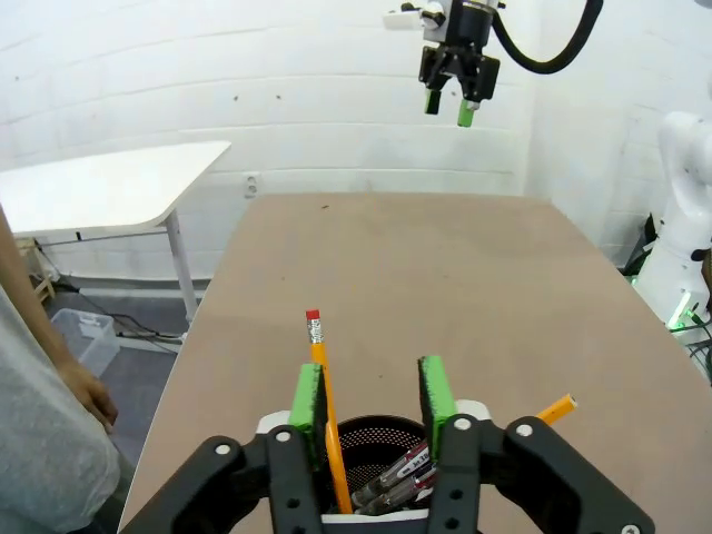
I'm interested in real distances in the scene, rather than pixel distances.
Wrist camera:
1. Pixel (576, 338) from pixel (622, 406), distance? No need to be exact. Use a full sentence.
Measured point to point, pixel (576, 338) and pixel (622, 406) are 11 cm apart.
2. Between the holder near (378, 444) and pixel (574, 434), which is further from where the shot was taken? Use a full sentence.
Of pixel (574, 434) and the holder near (378, 444), the camera is farther from pixel (574, 434).
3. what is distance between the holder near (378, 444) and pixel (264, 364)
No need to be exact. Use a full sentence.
Pixel (264, 364) lies at a distance from the holder near (378, 444) of about 19 cm.
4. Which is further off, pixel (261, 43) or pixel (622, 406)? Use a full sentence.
Comparing pixel (261, 43) with pixel (622, 406), the object at greater depth is pixel (261, 43).
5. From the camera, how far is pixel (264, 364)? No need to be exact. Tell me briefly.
In camera coordinates, pixel (264, 364) has a depth of 38 cm.
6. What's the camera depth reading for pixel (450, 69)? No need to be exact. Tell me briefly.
The distance between the lens and pixel (450, 69) is 50 cm.
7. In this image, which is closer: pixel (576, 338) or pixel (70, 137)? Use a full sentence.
Comparing pixel (576, 338) with pixel (70, 137), the nearer to the camera is pixel (576, 338).
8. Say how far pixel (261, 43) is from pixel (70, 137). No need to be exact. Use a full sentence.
The segment joining pixel (261, 43) and pixel (70, 137) has a length of 102 cm.
